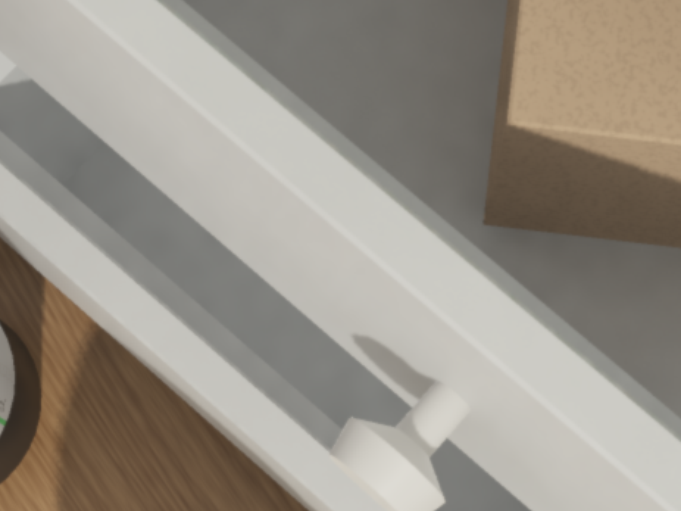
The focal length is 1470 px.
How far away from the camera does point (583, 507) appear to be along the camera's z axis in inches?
12.49

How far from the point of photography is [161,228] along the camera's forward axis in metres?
0.536

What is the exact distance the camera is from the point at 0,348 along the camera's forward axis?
1.582ft

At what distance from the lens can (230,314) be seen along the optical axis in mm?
527

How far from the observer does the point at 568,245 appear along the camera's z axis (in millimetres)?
393

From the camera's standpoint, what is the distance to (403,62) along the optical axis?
0.408 m

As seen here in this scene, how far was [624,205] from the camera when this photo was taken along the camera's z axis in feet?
1.189

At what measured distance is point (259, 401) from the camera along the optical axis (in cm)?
39.9

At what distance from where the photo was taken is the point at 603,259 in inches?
15.42
